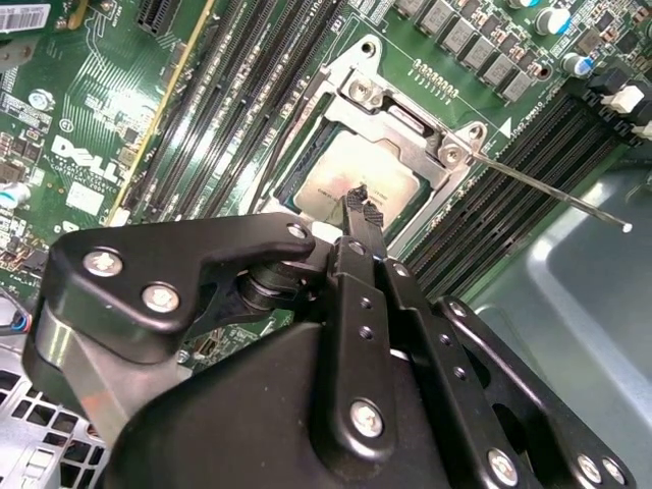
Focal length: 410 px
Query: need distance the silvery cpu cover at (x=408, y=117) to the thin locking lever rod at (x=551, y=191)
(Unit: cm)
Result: 5.9
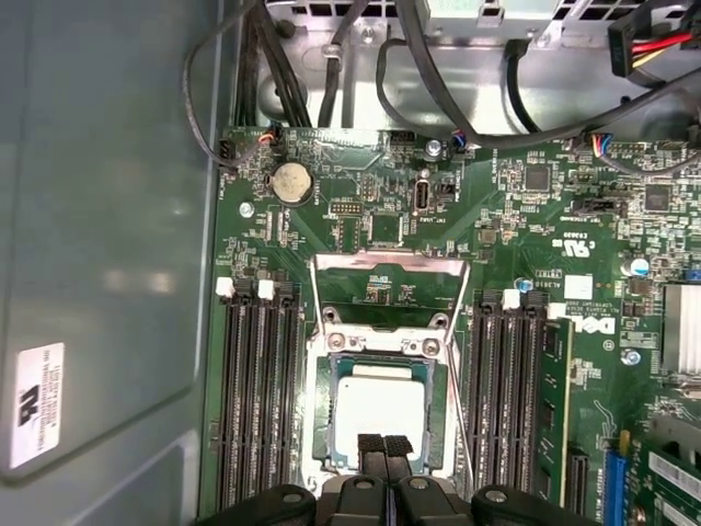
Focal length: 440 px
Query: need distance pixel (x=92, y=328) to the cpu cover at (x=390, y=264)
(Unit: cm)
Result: 13.2
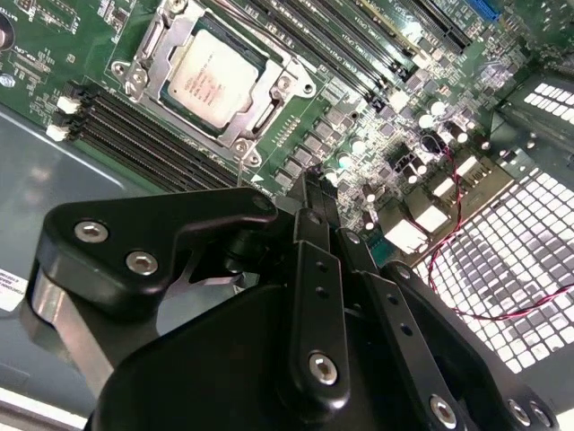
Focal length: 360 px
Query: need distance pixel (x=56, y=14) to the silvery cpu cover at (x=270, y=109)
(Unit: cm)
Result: 12.6
